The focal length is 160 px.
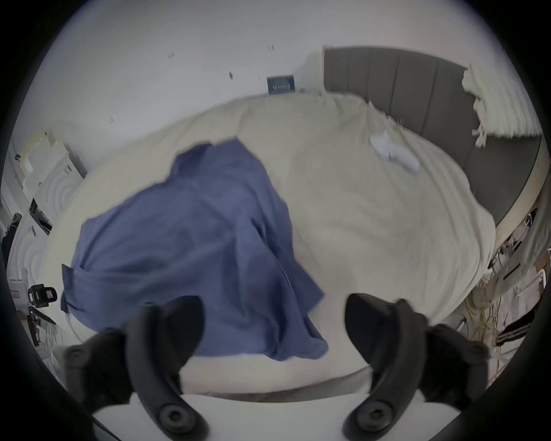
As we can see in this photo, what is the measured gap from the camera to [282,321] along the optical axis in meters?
0.163

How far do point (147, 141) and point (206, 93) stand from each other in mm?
488

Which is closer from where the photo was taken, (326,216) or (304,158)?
(326,216)

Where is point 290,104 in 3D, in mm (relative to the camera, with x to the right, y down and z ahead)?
(61, -475, 558)

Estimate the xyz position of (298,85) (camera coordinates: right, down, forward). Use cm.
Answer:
(14.9, -91.5, 84.4)

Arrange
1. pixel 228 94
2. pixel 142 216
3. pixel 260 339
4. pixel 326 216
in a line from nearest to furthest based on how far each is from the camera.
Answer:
pixel 260 339
pixel 326 216
pixel 142 216
pixel 228 94

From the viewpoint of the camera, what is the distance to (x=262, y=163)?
322mm

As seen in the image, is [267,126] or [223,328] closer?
[223,328]

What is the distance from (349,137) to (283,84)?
0.856 metres

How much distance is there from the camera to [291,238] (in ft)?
0.717

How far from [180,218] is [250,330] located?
23.0 centimetres

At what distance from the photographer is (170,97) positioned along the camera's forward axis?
0.719 m

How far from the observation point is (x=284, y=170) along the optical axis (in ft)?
0.985

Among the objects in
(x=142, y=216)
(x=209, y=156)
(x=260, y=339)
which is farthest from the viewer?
(x=209, y=156)

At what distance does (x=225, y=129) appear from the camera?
0.470 meters

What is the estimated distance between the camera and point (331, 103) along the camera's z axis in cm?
52.7

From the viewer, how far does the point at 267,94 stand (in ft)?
2.870

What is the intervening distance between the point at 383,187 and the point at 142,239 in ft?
1.573

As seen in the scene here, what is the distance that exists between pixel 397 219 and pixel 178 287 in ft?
1.167

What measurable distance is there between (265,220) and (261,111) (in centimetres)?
53.0

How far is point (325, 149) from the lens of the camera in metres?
0.326

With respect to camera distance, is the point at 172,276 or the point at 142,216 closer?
the point at 172,276

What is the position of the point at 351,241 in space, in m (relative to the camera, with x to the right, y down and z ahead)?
(0.105, 0.028, 0.210)
